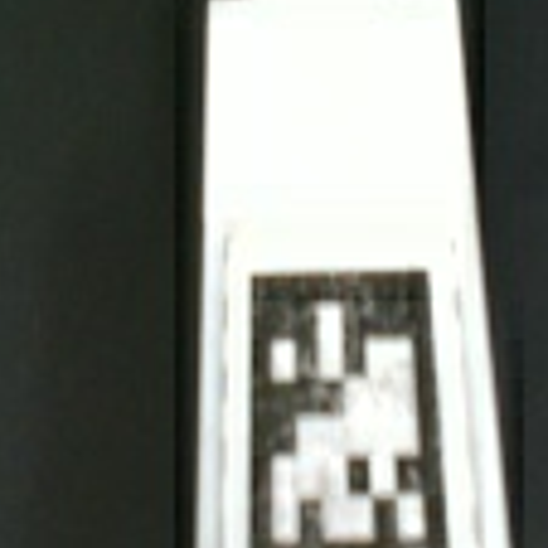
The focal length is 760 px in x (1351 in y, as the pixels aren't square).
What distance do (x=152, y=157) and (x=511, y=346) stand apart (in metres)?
0.059

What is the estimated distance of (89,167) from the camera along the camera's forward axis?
12.3cm

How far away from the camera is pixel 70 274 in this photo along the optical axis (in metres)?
0.117

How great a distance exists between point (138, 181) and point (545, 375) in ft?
0.217

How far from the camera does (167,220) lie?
0.121 meters

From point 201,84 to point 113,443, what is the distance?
0.128 feet

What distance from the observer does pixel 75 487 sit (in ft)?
0.351

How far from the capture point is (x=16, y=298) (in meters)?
0.115

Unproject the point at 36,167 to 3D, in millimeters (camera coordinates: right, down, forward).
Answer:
(-37, -9, 123)

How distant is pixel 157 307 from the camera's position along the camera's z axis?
0.116 meters

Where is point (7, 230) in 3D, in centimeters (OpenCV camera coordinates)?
(-4.1, -0.4, 11.9)

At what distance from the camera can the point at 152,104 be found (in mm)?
128

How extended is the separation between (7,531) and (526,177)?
0.087 metres

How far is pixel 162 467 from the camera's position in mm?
109

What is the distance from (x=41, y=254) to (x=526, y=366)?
0.075m

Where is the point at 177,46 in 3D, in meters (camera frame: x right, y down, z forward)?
(-0.016, -0.022, 0.132)

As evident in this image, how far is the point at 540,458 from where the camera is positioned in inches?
4.43
